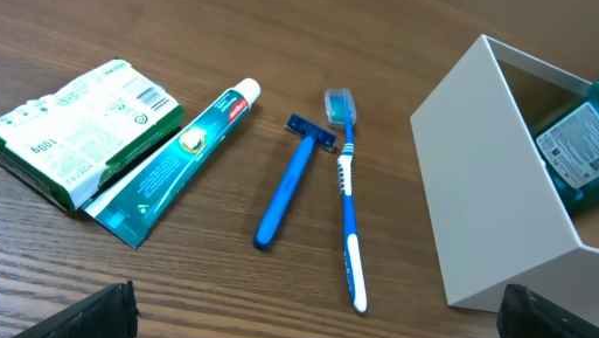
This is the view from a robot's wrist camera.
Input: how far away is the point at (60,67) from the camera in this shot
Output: 26cm
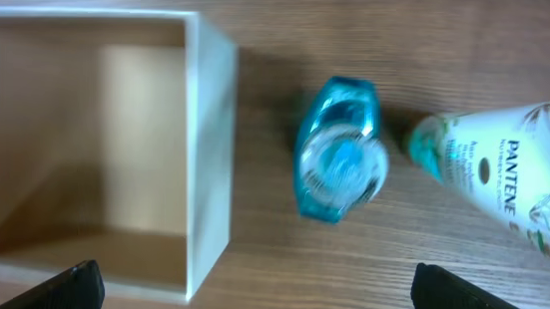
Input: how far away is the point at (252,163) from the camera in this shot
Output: 30cm
